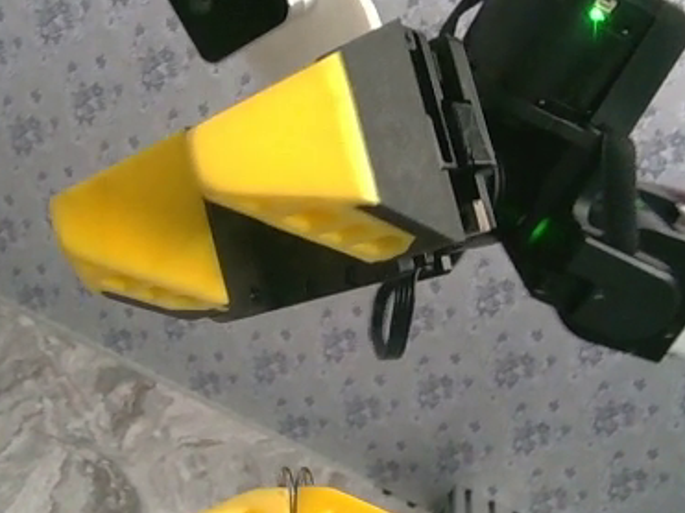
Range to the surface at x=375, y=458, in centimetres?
84.7 centimetres

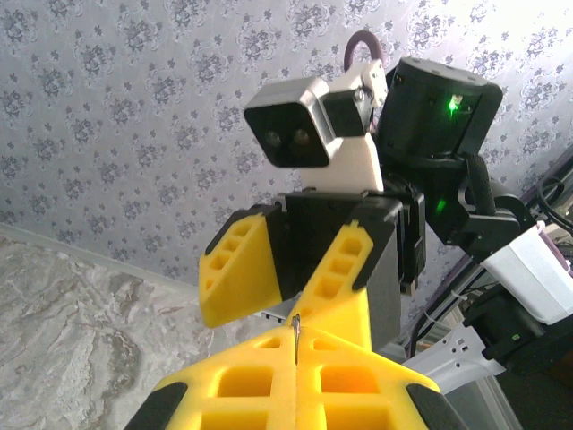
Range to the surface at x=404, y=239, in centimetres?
18.8 centimetres

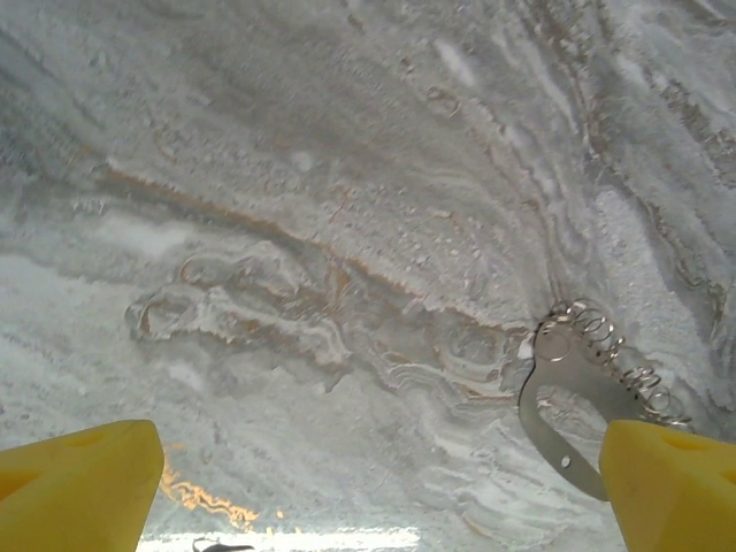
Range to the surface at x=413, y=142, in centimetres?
25.2 centimetres

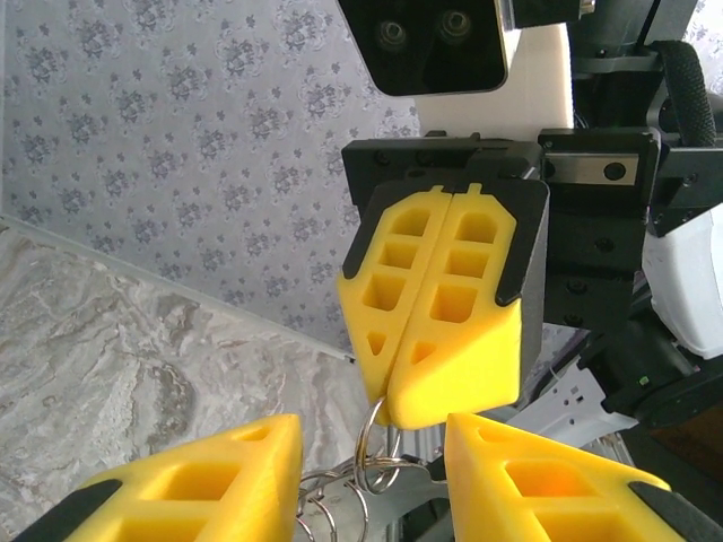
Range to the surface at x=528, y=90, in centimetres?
13.7 centimetres

